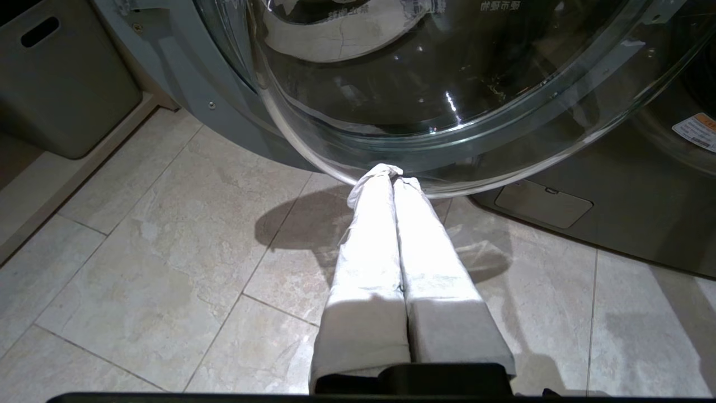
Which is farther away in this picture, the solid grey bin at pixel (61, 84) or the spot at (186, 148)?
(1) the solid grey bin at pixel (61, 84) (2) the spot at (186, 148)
2
